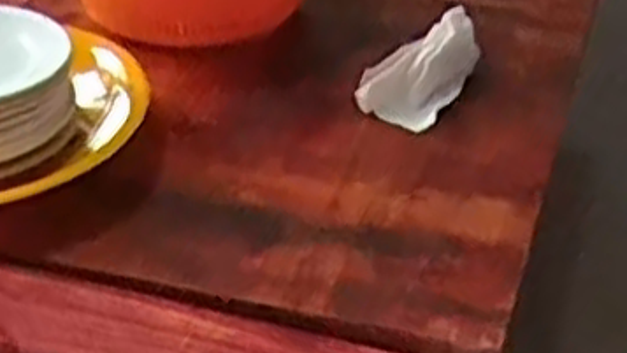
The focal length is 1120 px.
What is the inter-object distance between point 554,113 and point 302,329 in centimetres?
40.0

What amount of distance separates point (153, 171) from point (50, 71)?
0.095m

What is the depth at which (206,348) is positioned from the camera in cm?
62.6

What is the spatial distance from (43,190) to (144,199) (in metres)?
0.066

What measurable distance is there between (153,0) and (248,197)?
21.4cm

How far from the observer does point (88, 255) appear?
0.689 m

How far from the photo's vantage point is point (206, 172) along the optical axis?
0.768 m

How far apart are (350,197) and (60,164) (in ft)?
0.650

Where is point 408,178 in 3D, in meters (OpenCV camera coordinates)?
(0.065, 0.001, 0.770)

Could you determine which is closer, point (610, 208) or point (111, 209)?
point (111, 209)

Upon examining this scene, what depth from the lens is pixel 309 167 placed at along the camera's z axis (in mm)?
757

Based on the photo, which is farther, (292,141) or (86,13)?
(86,13)

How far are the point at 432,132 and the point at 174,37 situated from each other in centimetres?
22.6

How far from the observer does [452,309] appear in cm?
63.6

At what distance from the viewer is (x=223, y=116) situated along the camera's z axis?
809 millimetres

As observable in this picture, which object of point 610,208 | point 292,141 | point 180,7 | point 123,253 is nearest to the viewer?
point 123,253

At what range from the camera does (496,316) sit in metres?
0.626

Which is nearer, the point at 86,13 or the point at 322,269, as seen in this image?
the point at 322,269

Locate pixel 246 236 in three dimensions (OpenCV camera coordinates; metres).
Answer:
(-0.042, 0.038, 0.705)

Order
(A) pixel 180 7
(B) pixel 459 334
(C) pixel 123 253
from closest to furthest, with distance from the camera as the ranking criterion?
1. (B) pixel 459 334
2. (C) pixel 123 253
3. (A) pixel 180 7

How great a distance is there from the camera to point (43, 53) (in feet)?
2.483

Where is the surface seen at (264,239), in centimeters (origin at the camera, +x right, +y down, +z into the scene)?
(-3.1, 4.0, 70.2)

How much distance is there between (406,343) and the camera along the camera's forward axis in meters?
0.632
